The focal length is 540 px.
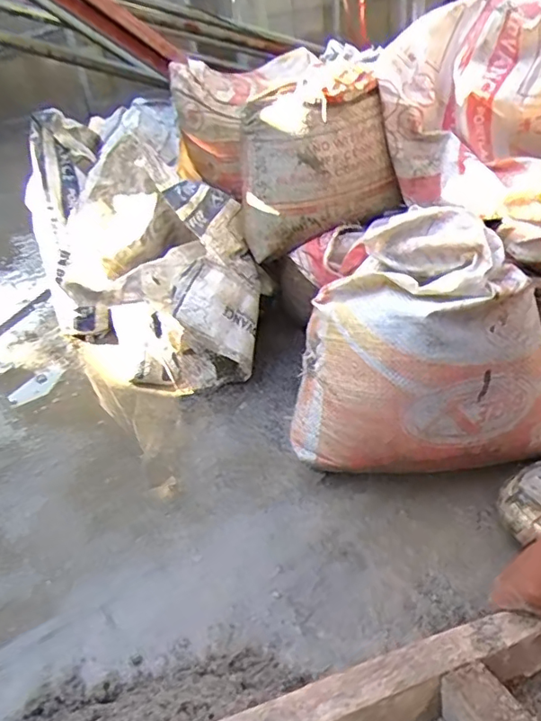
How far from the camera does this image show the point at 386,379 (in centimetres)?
63.5

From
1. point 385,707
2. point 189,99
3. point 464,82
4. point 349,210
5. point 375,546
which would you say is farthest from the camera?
point 189,99

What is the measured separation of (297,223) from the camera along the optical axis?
0.853 metres

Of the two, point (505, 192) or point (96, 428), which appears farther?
point (96, 428)

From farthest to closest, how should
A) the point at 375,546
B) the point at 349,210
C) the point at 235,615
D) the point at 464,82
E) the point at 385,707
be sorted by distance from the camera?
the point at 349,210 → the point at 464,82 → the point at 375,546 → the point at 235,615 → the point at 385,707

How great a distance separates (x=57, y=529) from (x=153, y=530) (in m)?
0.133

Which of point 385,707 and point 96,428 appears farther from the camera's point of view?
point 96,428

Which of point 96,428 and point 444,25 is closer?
point 444,25

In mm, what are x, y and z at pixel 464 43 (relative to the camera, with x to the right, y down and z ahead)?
(269, -441, 749)

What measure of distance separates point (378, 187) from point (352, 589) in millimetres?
570

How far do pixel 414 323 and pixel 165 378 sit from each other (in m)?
0.514

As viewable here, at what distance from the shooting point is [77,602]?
625mm

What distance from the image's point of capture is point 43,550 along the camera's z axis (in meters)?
0.697

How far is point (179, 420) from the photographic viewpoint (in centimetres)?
90.6

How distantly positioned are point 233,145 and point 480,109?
1.642 ft

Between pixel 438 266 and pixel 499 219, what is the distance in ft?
0.479

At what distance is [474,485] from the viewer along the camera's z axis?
2.361 ft

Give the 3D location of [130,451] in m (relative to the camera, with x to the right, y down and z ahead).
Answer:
(-0.220, 0.143, 0.846)

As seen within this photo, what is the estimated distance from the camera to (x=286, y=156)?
807 mm

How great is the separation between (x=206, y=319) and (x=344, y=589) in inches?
17.88

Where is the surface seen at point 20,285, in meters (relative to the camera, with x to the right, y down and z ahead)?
(-0.676, -0.203, 1.454)

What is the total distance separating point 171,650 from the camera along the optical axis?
0.571 m

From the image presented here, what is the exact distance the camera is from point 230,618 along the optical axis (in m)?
0.597
